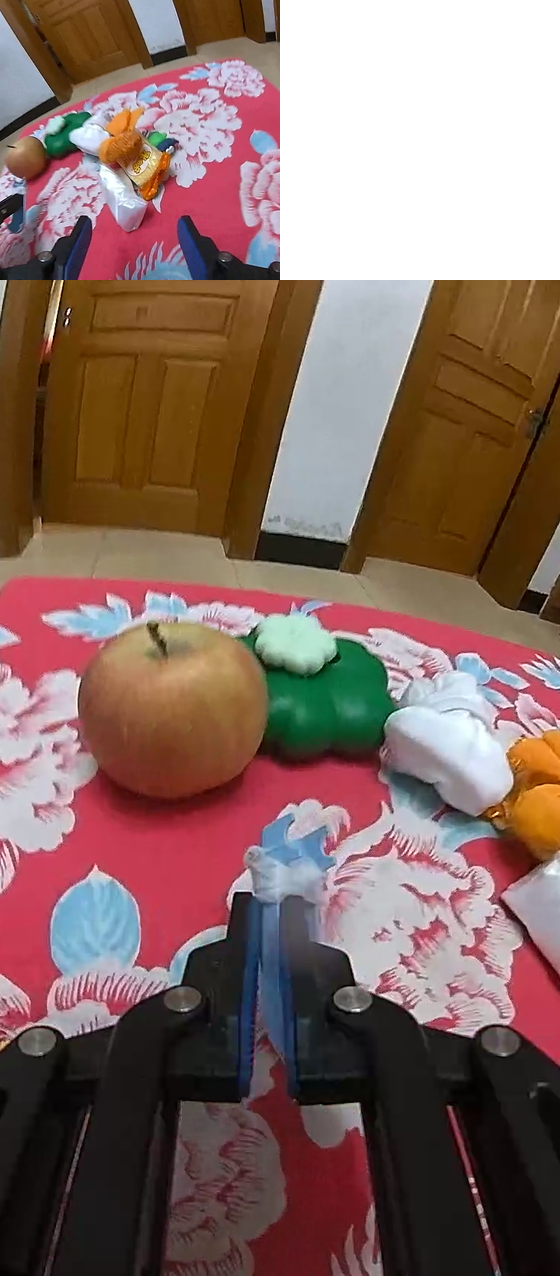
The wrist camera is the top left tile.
- For this image, is the camera closer to the surface at (236,254) or not, when compared with the apple at (24,156)? (Y/N)
- Y
- What's the depth to the orange wrapper at (135,153), in cm? Reply in plain English.
- Relative to the camera, the orange wrapper at (135,153) sits at a depth of 19.1cm.
- Assess if the surface at (62,107) is at a larger distance from the camera than the surface at (138,150). (Y/N)
- Y
- Next: depth of the surface at (62,84) minus depth of the surface at (110,13). Measure in cm. Reply in plain English.
- Relative to the camera, the surface at (62,84) is deeper than the surface at (110,13) by 27.8cm.
- Report the depth value at the surface at (148,69). Measure in cm. Reply in plain English.
- The distance between the lens and the surface at (148,69) is 174.1cm.
- How much distance separates the camera from the surface at (157,257), in cm? Reply in plain English.
- From the viewpoint of this photo, the surface at (157,257) is 14.5cm away.
- Quick check: how far is the apple at (24,156) from the surface at (236,254), in cm? Reply in plain English.
- The apple at (24,156) and the surface at (236,254) are 28.9cm apart.
